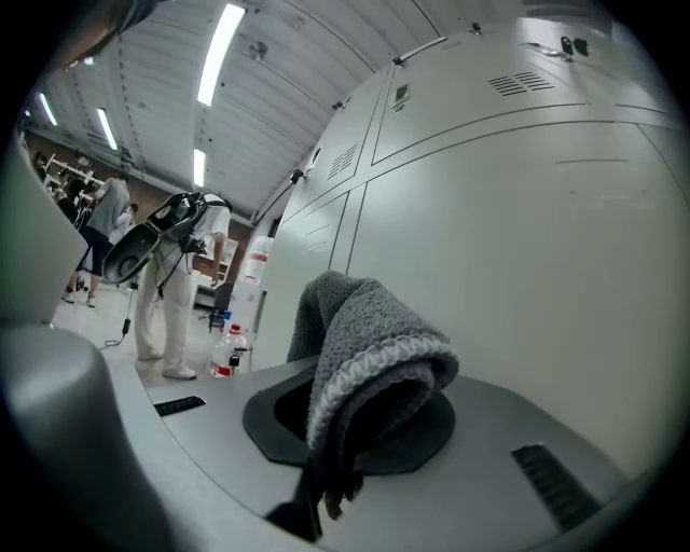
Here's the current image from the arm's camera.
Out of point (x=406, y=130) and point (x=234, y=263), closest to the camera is point (x=406, y=130).
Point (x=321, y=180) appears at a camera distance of 30 cm.
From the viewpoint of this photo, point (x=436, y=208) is 11 cm away.
